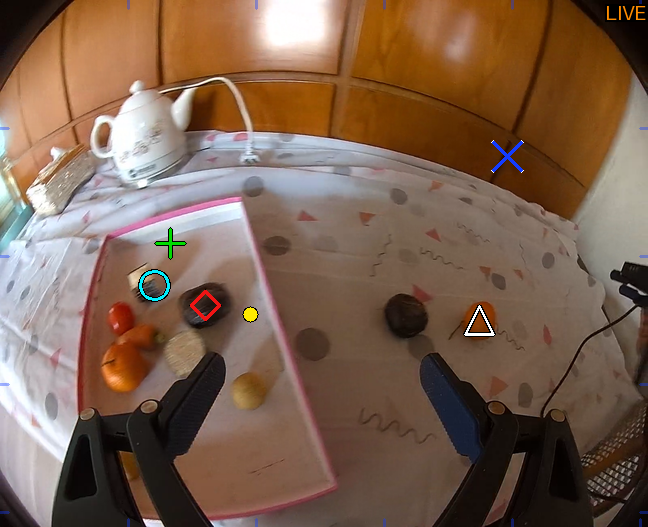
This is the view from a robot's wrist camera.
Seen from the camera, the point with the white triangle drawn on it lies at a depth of 8.4 in.
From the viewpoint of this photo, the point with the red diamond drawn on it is 7.2 in away.
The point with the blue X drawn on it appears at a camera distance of 15.7 in.
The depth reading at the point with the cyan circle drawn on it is 7.6 in.
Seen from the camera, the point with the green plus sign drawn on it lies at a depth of 10.1 in.
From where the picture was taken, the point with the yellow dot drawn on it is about 8.4 in away.
